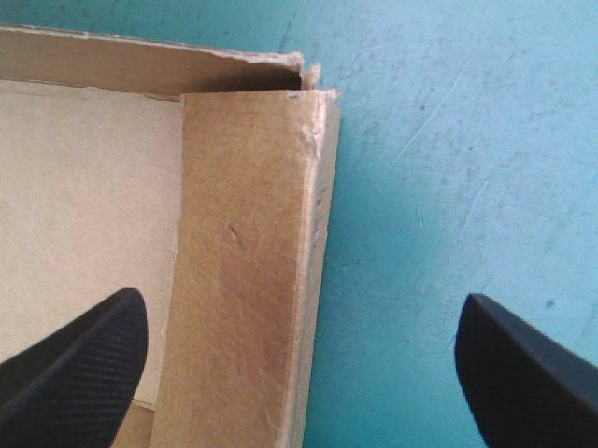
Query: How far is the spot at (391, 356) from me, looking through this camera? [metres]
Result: 0.250m
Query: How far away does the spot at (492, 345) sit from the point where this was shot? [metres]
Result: 0.103m
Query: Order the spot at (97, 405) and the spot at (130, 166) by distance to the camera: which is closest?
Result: the spot at (97, 405)
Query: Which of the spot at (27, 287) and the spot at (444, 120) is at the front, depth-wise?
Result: the spot at (444, 120)
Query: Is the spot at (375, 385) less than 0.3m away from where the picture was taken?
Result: yes
